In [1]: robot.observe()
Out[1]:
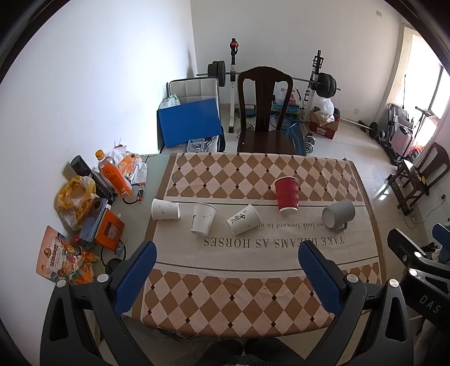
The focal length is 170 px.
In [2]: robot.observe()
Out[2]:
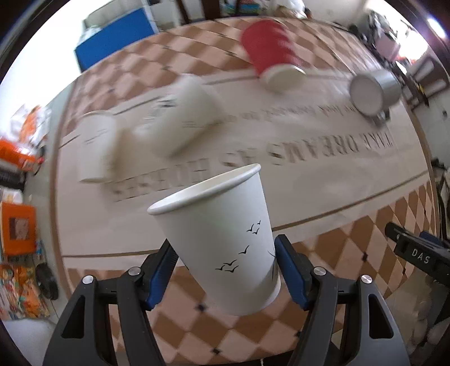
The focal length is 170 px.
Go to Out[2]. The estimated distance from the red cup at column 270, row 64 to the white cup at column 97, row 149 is 264 millimetres.
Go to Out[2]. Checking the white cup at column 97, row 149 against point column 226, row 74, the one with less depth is the white cup at column 97, row 149.
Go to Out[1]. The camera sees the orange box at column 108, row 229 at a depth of 471 millimetres.
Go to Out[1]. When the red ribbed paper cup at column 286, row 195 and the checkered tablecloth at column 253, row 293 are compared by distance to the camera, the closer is the checkered tablecloth.
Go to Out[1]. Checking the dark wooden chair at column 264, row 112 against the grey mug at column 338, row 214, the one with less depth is the grey mug.
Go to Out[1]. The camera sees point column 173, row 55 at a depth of 1150 millimetres.
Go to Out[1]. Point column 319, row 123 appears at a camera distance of 1890 millimetres.
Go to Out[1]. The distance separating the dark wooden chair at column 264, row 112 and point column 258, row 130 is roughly 177 millimetres.
